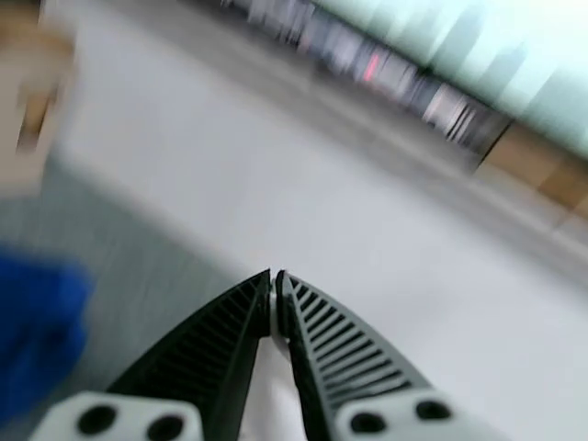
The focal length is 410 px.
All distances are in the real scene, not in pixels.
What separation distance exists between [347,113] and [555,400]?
393 mm

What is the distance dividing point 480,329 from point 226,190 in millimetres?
339

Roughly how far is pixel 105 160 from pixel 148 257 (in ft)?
0.589

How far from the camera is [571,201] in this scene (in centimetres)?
40.3

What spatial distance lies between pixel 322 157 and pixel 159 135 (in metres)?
0.215

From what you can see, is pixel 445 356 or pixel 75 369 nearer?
pixel 75 369

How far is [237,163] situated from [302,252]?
13.4 centimetres

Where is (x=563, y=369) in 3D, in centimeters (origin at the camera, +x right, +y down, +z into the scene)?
(29.3, 16.1, 45.1)

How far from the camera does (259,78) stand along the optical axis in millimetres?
474

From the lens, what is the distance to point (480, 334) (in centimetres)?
46.9

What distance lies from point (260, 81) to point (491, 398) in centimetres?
45.2

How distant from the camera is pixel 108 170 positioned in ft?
1.846

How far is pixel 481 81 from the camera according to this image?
401 millimetres

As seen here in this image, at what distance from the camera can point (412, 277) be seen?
0.476 m

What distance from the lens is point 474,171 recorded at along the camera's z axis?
1.395ft

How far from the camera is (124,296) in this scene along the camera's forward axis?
398 millimetres

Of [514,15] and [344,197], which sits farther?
[344,197]

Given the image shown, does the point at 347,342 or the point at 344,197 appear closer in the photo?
the point at 347,342

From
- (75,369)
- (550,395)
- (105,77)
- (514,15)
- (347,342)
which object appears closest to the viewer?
(347,342)

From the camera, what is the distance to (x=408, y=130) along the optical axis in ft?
1.427

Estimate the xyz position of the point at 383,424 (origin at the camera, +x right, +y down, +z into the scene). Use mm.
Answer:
(16, 35, 72)

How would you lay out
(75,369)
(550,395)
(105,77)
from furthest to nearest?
1. (105,77)
2. (550,395)
3. (75,369)

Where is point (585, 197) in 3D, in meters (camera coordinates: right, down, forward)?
(0.280, -0.023, 0.398)
